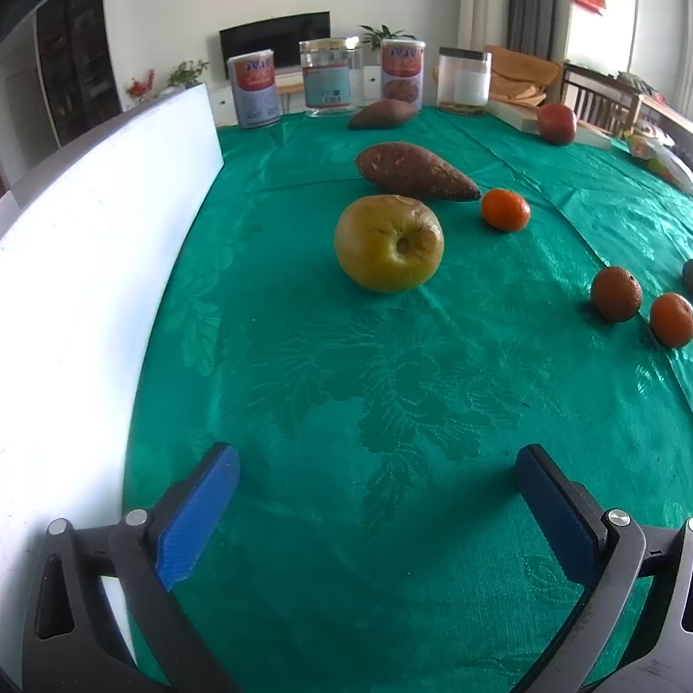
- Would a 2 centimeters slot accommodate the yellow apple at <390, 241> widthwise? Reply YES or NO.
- NO
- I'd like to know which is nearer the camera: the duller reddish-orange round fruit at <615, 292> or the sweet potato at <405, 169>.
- the duller reddish-orange round fruit
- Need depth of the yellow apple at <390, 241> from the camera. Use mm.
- about 132 millimeters
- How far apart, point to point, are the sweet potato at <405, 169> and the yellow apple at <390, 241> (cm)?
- about 10.5 centimeters
